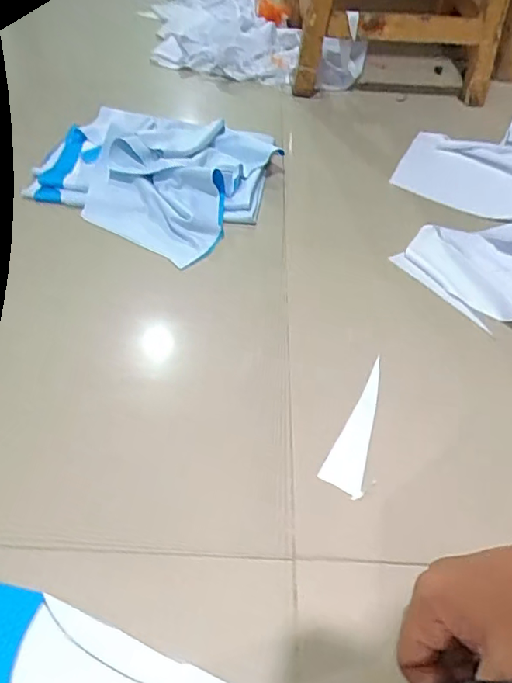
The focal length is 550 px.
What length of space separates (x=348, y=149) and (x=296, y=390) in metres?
0.38

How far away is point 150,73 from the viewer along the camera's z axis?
0.96 metres

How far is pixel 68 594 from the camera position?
377 millimetres

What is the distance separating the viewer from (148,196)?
660 millimetres

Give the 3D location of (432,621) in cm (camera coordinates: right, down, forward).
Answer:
(10.1, 15.9, 31.3)

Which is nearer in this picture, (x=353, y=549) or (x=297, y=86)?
(x=353, y=549)

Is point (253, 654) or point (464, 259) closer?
point (253, 654)

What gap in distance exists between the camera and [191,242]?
0.63 m

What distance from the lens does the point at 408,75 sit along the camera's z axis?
1002mm

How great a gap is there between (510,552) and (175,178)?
528 mm

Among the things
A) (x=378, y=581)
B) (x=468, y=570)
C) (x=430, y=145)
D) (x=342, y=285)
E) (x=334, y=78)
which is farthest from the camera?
(x=334, y=78)

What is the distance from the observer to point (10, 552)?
1.277 feet

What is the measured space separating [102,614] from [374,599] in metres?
0.19

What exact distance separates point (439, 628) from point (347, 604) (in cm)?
9.2

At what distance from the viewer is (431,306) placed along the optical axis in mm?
613

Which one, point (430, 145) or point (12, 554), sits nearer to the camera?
point (12, 554)

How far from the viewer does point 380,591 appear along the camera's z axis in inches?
15.69

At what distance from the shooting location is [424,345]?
603mm

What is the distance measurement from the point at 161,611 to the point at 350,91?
0.84m

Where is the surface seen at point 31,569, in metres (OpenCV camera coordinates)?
(-0.157, 0.159, 0.384)

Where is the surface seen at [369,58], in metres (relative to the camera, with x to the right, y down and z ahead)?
(0.194, -0.482, 0.936)

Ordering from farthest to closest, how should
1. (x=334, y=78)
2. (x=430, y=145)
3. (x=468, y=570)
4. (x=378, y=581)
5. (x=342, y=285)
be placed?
(x=334, y=78) → (x=430, y=145) → (x=342, y=285) → (x=378, y=581) → (x=468, y=570)
